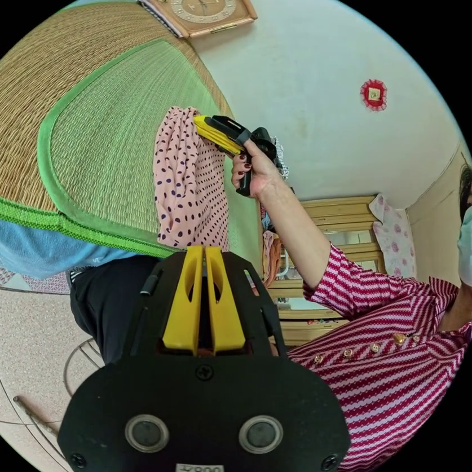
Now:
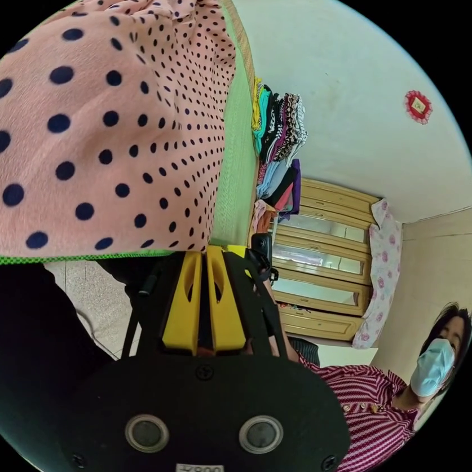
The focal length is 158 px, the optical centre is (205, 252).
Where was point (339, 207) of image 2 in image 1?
[340, 217]
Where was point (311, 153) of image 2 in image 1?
[301, 177]
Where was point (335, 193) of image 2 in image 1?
[333, 206]
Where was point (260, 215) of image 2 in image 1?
[270, 244]
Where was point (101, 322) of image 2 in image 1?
hidden
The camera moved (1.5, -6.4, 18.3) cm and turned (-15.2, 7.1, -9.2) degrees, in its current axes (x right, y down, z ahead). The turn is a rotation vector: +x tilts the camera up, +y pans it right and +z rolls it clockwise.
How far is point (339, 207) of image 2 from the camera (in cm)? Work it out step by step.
In image 1: (340, 217)
Lens distortion: too large to triangulate
Estimated depth ≈ 144.1 cm
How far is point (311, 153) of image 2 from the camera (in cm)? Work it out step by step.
In image 1: (301, 177)
Lens distortion: too large to triangulate
Estimated depth ≈ 114.8 cm
